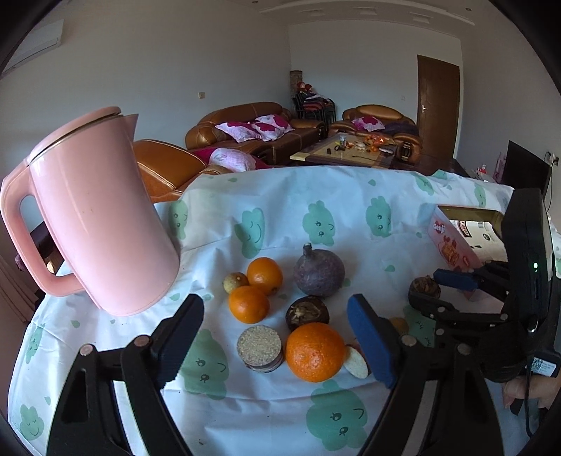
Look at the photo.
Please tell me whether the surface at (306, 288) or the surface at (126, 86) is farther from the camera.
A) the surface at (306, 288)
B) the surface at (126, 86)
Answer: B)
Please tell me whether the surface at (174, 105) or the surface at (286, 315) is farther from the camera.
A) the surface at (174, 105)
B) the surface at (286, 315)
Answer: A)
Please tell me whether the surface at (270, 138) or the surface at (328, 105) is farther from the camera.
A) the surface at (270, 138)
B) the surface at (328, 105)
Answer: B)
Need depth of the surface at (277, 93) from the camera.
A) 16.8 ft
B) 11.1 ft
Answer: B)
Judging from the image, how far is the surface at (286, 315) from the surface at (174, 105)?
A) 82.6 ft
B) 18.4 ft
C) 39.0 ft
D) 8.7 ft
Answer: D)
